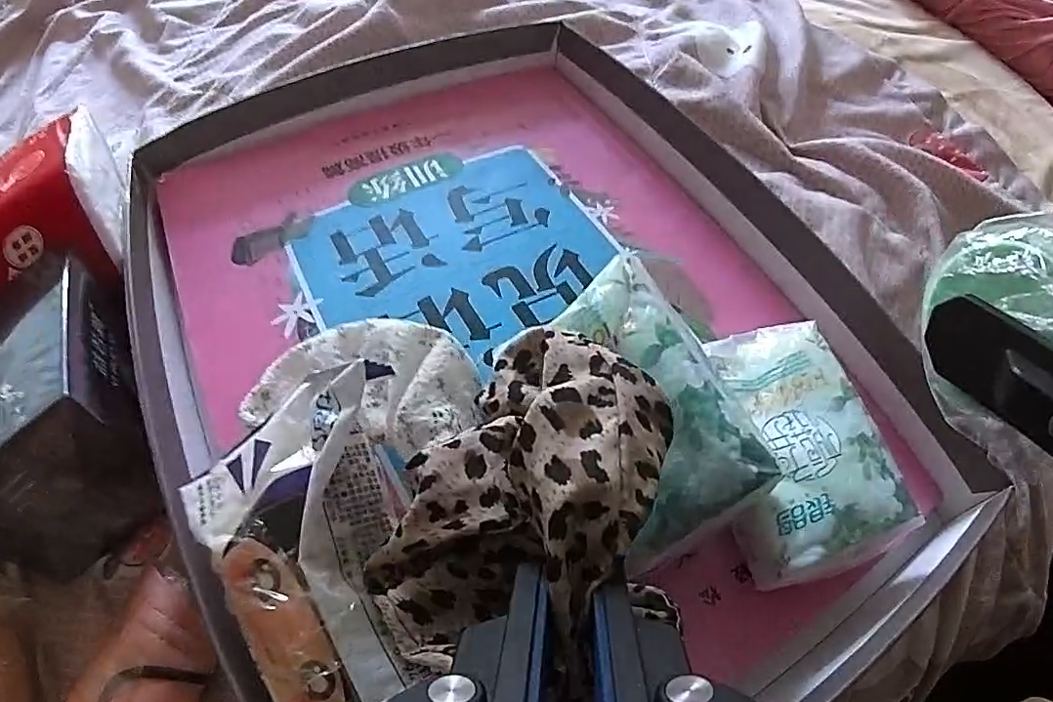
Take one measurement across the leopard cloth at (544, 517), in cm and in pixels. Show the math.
Physical size ≈ 4.6 cm
Endpoints: (407, 462), (626, 551)
Size in the image = √((626 − 407)² + (551 − 462)²) = 236 px
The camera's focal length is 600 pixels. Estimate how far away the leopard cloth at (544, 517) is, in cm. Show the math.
Depth = focal length × physical size / size in the image = 600 × 4.6 / 236 = 11.7 cm
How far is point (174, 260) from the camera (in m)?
0.197
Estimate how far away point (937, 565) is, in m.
0.159
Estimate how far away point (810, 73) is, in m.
0.311
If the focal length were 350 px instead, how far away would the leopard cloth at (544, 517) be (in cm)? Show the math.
Depth = focal length × physical size / size in the image = 350 × 4.6 / 236 = 6.8 cm
